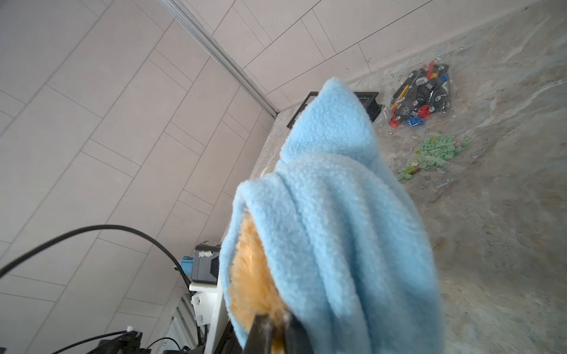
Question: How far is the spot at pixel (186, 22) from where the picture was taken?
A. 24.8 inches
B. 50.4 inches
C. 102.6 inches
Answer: A

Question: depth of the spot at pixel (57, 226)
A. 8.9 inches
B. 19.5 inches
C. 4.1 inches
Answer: B

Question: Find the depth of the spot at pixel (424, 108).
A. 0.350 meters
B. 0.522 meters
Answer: A

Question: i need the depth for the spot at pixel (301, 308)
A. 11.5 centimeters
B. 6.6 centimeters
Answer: B

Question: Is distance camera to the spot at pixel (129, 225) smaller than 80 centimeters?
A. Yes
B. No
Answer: A

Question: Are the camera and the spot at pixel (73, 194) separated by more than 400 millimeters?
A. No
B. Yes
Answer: B

